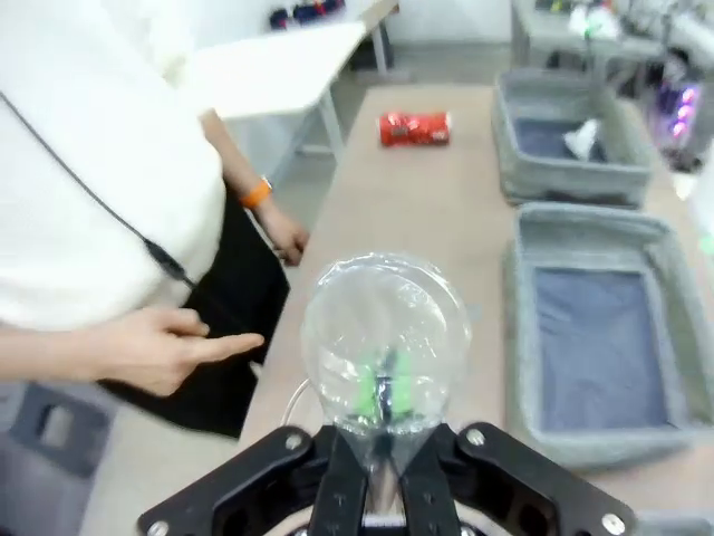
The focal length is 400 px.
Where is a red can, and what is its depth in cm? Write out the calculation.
Pixel: (399, 128)
Opposite edges: (379, 129), (450, 129)
Apparent size = 450 - 379 = 71 px
True size: about 12.1 cm
Depth = focal length * true size / apparent size = 400 * 12.1 / 71 = 68.2 cm
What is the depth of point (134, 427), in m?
1.368
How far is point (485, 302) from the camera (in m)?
0.469
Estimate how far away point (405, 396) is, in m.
0.104
